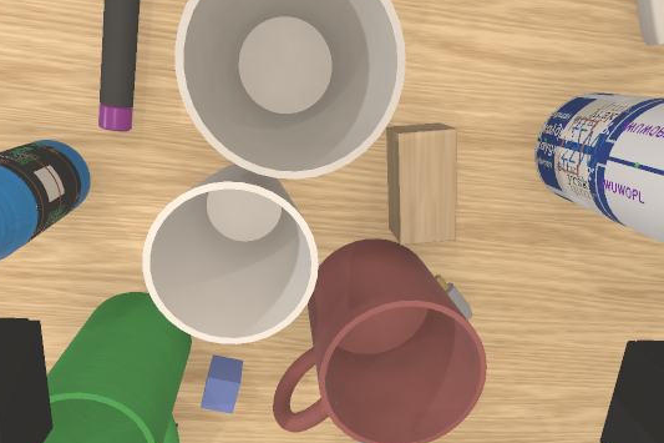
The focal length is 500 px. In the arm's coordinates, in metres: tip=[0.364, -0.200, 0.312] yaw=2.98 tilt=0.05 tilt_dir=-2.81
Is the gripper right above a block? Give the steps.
Block: at (421, 182)
Going straight down, the gripper lands at: (293, 166)
Gap right in the picture ≈ 0.069 m
Gap up in the picture ≈ 0.000 m
Picture right, in the arm's axes = (cos(yaw), sin(yaw)) = (cos(2.98), sin(2.98)) = (-0.987, 0.161)
Picture up, in the arm's axes = (-sin(yaw), cos(yaw)) = (-0.161, -0.987)
Move = gap right · picture right + gap up · picture up = 0.069 · (-0.987, 0.161) + 0.000 · (-0.161, -0.987) = (-0.068, 0.011) m
Goal = tip + move = (0.364, -0.200) + (-0.068, 0.011) = (0.296, -0.189) m
Length of the move = √((-0.068)² + 0.011²) = 0.069 m
Lined up (within 0.02 m)? 0.069 ≥ 0.02, so no
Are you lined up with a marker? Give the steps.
Marker: at (121, 11)
Going straight down, the gripper lands at: (293, 166)
Gap right in the picture ≈ -0.092 m
Gap up in the picture ≈ 0.078 m
Picture right, in the arm's axes = (cos(yaw), sin(yaw)) = (cos(2.98), sin(2.98)) = (-0.987, 0.161)
Picture up, in the arm's axes = (-sin(yaw), cos(yaw)) = (-0.161, -0.987)
Move = gap right · picture right + gap up · picture up = -0.092 · (-0.987, 0.161) + 0.078 · (-0.161, -0.987) = (0.078, -0.092) m
Goal = tip + move = (0.364, -0.200) + (0.078, -0.092) = (0.442, -0.292) m
Length of the move = √(0.078² + (-0.092)²) = 0.121 m
Lined up (within 0.02 m)? 0.121 ≥ 0.02, so no
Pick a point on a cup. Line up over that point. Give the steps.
Cup: at (231, 258)
Going straight down, the gripper lands at: (293, 166)
Gap right in the picture ≈ -0.035 m
Gap up in the picture ≈ -0.049 m
Picture right, in the arm's axes = (cos(yaw), sin(yaw)) = (cos(2.98), sin(2.98)) = (-0.987, 0.161)
Picture up, in the arm's axes = (-sin(yaw), cos(yaw)) = (-0.161, -0.987)
Move = gap right · picture right + gap up · picture up = -0.035 · (-0.987, 0.161) + (-0.049) · (-0.161, -0.987) = (0.042, 0.043) m
Goal = tip + move = (0.364, -0.200) + (0.042, 0.043) = (0.406, -0.157) m
Length of the move = √(0.042² + 0.043²) = 0.060 m
Lined up already (within 0.02 m)? 0.060 ≥ 0.02, so no
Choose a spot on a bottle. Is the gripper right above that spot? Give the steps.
Bottle: at (20, 196)
Going straight down, the gripper lands at: (293, 166)
Gap right in the picture ≈ -0.120 m
Gap up in the picture ≈ -0.004 m
Picture right, in the arm's axes = (cos(yaw), sin(yaw)) = (cos(2.98), sin(2.98)) = (-0.987, 0.161)
Picture up, in the arm's axes = (-sin(yaw), cos(yaw)) = (-0.161, -0.987)
Move = gap right · picture right + gap up · picture up = -0.120 · (-0.987, 0.161) + (-0.004) · (-0.161, -0.987) = (0.119, -0.015) m
Goal = tip + move = (0.364, -0.200) + (0.119, -0.015) = (0.483, -0.215) m
Length of the move = √(0.119² + (-0.015)²) = 0.120 m
Lined up (within 0.02 m)? 0.120 ≥ 0.02, so no
